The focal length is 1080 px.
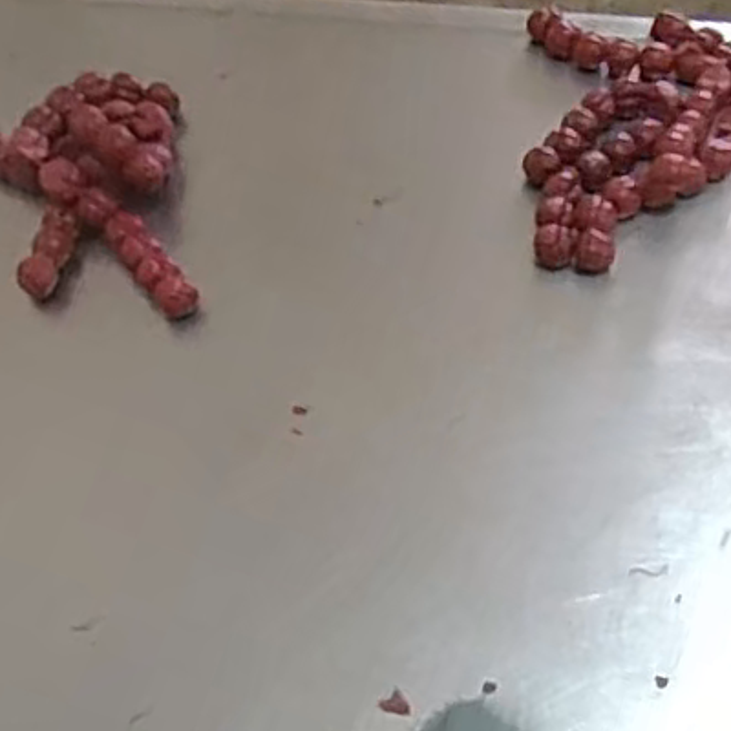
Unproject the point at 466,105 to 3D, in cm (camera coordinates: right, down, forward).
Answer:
(10.1, -25.5, 106.9)

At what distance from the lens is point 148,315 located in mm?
955

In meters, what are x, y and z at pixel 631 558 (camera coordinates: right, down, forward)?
(0.192, 0.139, 0.761)

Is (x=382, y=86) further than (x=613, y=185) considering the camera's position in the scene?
Yes

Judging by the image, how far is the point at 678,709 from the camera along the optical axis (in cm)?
69.2

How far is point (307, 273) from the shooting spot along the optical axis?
963 millimetres

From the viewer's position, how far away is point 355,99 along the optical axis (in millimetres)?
1083

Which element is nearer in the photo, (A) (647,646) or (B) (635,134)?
(A) (647,646)

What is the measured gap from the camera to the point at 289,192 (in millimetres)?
1018

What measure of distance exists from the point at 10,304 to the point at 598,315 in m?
0.499

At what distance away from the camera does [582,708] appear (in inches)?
27.46

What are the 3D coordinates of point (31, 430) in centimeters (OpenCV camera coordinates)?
(-28.4, 5.6, 94.5)

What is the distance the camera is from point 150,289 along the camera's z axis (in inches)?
36.85

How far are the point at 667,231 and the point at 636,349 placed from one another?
0.445ft

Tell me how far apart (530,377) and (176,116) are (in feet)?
1.480

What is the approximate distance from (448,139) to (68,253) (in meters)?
0.366

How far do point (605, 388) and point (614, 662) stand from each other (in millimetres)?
231

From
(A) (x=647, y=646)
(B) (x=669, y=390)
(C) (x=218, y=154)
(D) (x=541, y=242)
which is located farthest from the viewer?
(C) (x=218, y=154)

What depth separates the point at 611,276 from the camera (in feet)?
3.060

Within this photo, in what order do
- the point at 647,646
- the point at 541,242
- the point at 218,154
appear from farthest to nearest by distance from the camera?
the point at 218,154 → the point at 541,242 → the point at 647,646

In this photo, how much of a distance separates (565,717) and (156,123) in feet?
2.109

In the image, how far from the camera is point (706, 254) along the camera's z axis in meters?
0.926

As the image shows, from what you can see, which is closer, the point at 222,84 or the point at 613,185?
the point at 613,185
